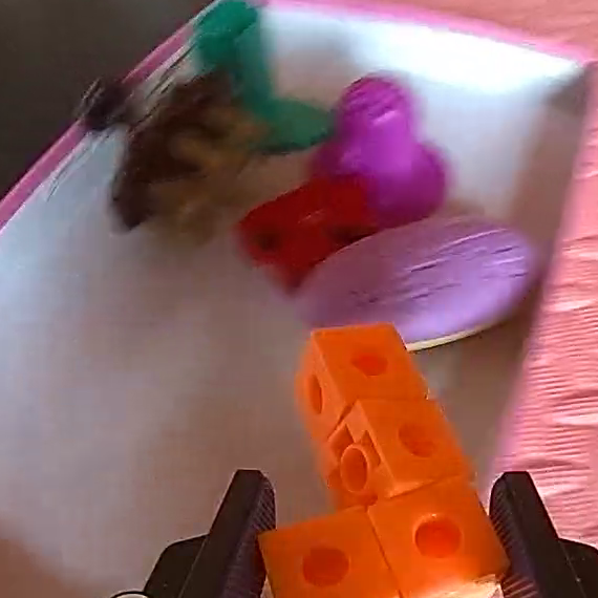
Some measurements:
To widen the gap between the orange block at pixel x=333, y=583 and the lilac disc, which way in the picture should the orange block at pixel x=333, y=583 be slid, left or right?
left
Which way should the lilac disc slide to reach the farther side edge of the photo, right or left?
left
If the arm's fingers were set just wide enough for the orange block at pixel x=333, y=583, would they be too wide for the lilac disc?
no
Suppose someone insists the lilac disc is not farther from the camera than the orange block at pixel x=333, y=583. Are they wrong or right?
wrong
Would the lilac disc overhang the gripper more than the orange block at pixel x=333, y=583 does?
yes
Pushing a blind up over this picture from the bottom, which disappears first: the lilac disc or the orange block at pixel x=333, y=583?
the orange block
